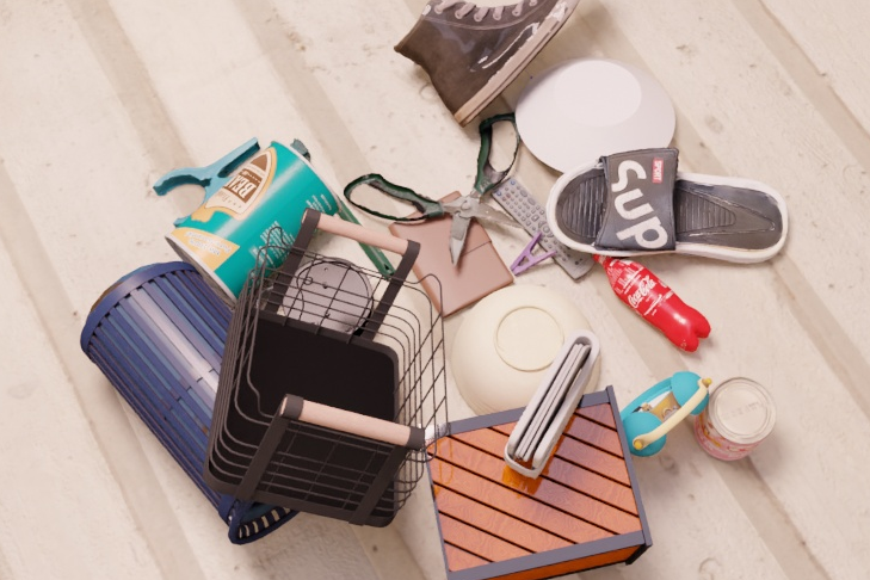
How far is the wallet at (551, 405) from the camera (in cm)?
88.7
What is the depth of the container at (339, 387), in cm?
91.6
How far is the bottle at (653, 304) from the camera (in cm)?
111.6
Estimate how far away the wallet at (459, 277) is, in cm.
114.0
